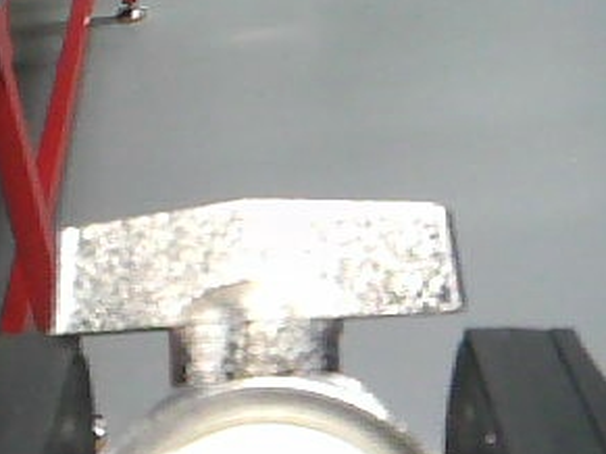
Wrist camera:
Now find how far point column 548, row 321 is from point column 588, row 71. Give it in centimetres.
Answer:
Around 77 centimeters.
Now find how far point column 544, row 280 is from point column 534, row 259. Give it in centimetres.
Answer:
Around 5 centimeters.
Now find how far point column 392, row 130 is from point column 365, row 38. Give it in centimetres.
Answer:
Around 39 centimeters.
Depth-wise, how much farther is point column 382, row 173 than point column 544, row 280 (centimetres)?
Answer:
Around 26 centimeters.
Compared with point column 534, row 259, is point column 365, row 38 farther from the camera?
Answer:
Yes.
